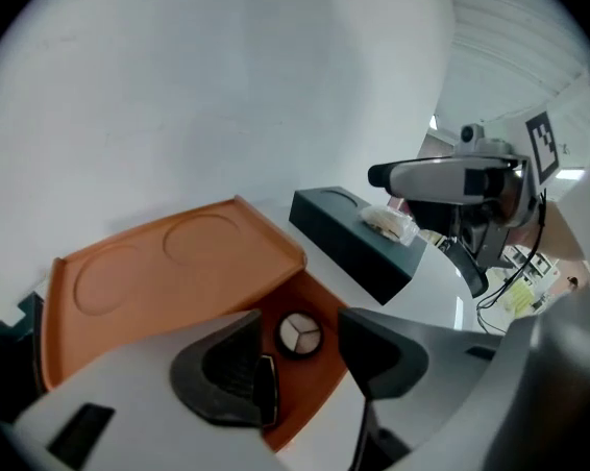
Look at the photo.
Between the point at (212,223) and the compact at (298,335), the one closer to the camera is the compact at (298,335).
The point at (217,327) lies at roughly 7 cm from the camera.
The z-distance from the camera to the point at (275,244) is 17 cm.
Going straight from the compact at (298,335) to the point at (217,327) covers 10 cm.
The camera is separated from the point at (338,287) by 23 cm.
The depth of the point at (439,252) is 39 cm.
